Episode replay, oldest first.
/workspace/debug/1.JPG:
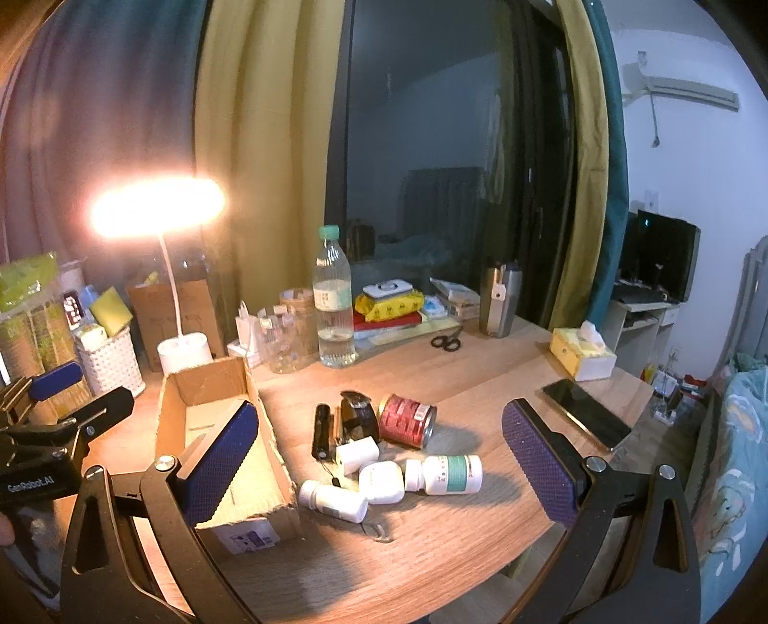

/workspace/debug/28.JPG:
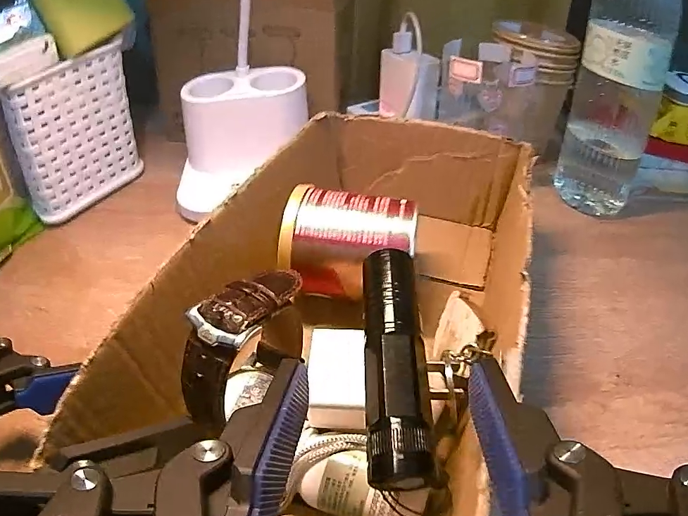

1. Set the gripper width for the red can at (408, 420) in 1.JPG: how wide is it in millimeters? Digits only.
65
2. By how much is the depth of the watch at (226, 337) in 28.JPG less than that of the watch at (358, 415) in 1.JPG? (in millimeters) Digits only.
184
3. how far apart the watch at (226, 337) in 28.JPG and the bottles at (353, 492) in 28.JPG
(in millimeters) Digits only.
65
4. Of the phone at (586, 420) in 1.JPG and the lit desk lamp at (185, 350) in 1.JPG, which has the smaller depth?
phone
